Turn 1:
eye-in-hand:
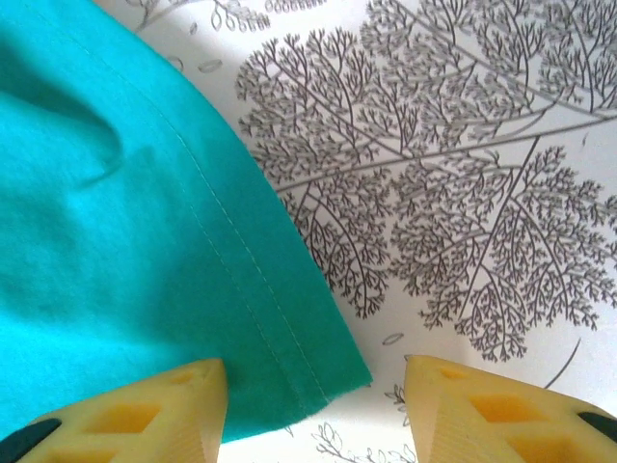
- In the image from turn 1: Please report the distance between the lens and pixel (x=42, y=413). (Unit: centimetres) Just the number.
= 10.2
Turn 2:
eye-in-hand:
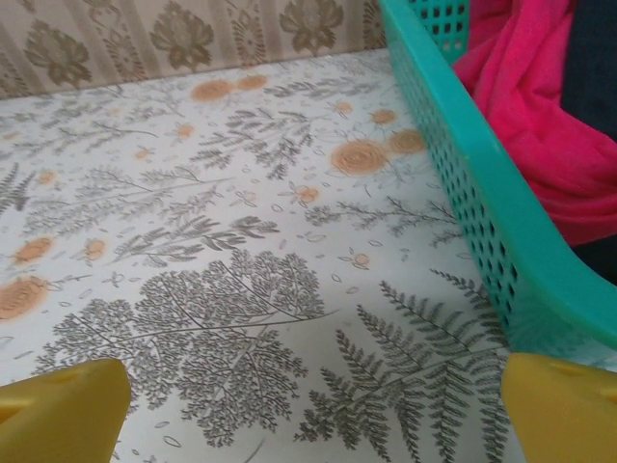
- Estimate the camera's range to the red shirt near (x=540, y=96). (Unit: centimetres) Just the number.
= 17.0
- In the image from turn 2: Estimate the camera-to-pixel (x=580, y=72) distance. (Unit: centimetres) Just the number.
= 16.6
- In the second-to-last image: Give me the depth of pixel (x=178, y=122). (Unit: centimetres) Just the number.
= 9.8
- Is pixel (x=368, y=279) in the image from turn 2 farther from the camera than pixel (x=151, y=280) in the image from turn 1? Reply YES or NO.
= YES
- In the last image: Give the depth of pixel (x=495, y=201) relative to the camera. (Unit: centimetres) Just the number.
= 10.3
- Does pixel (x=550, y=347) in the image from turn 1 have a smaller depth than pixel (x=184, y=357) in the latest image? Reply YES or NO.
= YES
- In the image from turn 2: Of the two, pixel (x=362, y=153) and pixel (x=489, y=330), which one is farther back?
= pixel (x=362, y=153)
